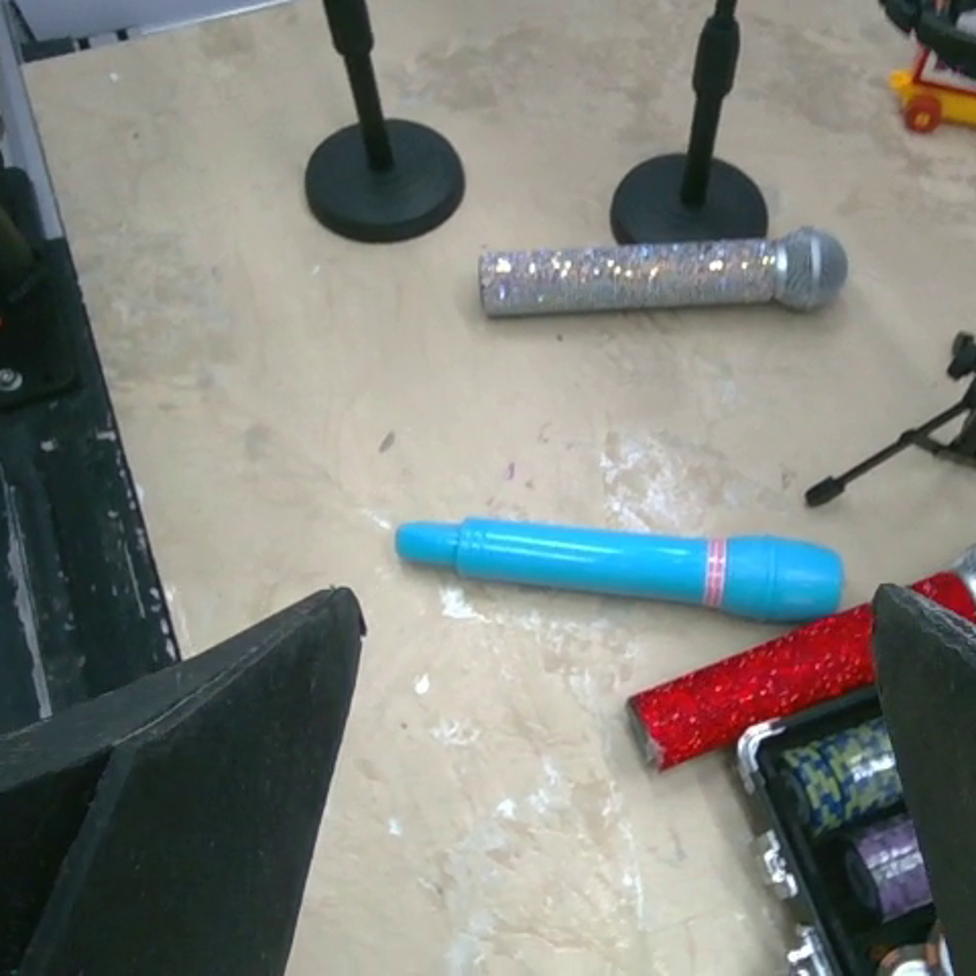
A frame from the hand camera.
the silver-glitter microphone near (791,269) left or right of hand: right
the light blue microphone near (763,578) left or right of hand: right
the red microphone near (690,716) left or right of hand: right
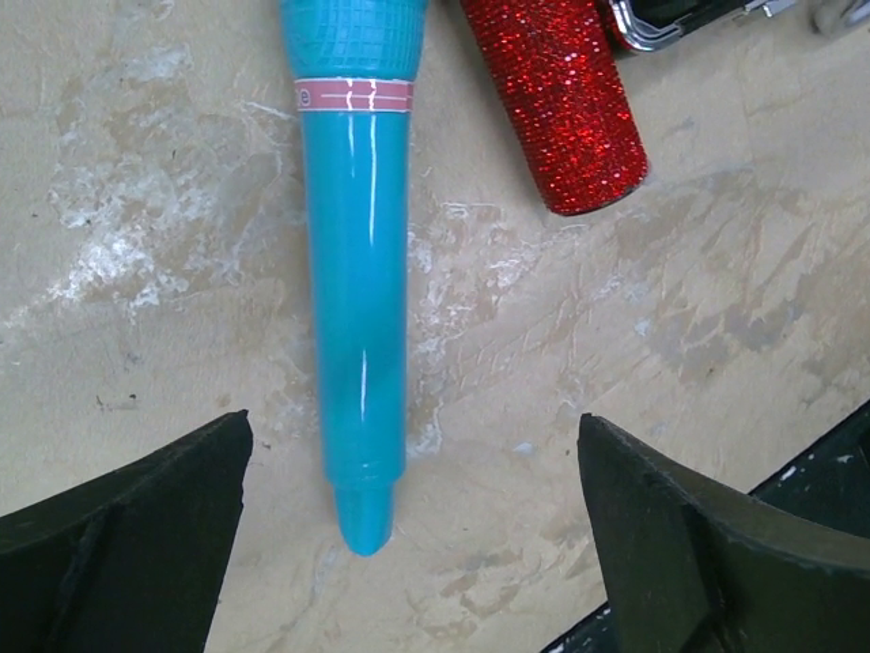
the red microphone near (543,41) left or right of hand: right
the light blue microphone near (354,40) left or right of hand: left
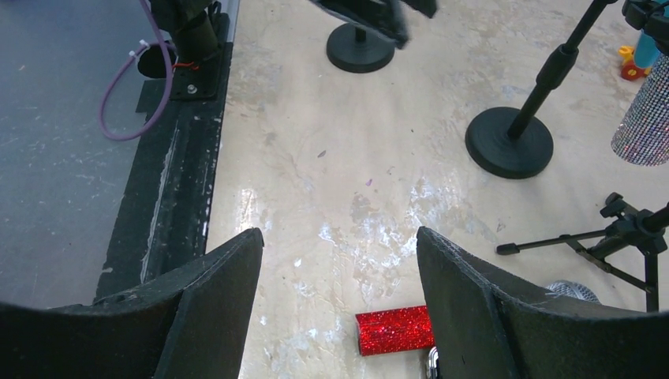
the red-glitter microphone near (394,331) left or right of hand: right
